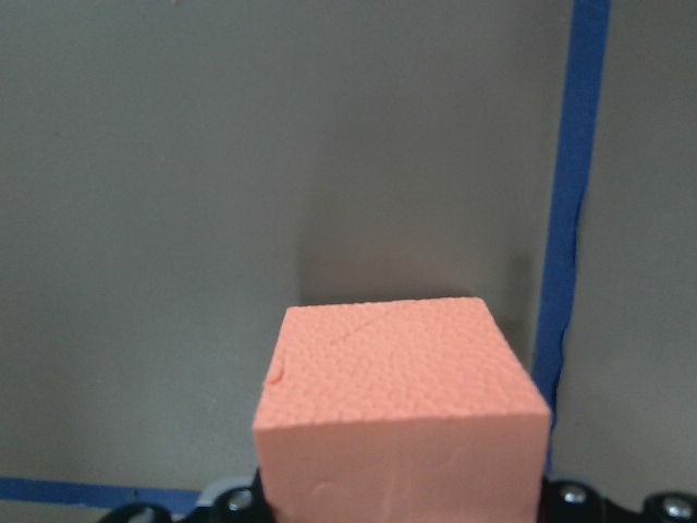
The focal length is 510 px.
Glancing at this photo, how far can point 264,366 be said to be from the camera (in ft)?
0.548

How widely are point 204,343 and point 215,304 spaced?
0.014 m

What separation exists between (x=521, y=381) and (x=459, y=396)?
0.048ft

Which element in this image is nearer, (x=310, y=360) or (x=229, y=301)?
(x=310, y=360)

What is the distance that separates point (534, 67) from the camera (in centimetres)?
14.2

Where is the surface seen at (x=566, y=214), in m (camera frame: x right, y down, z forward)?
(0.064, -0.015, 0.149)

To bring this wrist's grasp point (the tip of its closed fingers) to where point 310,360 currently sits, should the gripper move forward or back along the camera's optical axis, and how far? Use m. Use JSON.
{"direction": "back", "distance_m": 0.039}

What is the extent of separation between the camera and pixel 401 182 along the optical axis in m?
0.151

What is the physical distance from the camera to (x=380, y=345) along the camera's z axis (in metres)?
0.126

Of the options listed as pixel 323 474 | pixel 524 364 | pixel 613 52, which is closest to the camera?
pixel 323 474

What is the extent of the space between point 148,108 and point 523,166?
113 mm

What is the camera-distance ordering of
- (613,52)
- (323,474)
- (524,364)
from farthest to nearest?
(524,364) → (613,52) → (323,474)

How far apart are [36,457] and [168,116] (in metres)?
0.132

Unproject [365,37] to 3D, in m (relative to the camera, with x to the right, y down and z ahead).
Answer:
(0.004, -0.064, 0.143)

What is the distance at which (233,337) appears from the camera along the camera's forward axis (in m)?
0.166

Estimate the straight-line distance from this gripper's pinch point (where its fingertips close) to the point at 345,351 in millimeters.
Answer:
53

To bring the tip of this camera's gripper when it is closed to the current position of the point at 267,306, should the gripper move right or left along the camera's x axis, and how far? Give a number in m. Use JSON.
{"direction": "left", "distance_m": 0.039}

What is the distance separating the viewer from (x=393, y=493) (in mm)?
105

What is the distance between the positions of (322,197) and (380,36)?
4.9 cm

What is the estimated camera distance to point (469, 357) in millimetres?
119

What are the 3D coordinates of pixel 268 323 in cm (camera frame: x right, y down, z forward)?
(-2.6, 1.9, 16.4)

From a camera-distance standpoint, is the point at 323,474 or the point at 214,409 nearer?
the point at 323,474

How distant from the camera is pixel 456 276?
15.6 centimetres

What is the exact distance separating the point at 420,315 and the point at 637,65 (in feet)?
0.301

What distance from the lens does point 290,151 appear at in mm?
152

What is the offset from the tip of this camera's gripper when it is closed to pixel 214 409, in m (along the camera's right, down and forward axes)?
(-0.058, -0.008, 0.011)
